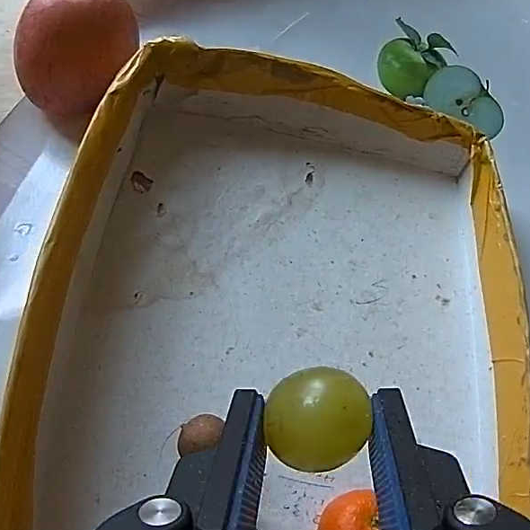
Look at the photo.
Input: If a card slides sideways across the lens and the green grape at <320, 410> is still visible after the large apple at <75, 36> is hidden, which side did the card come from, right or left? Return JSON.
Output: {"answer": "left"}
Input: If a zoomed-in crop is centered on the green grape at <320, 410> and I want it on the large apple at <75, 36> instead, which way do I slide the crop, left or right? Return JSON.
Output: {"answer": "left"}
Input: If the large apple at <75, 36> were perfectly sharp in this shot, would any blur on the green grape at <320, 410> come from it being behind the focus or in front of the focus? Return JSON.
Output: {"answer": "in front of the focus"}
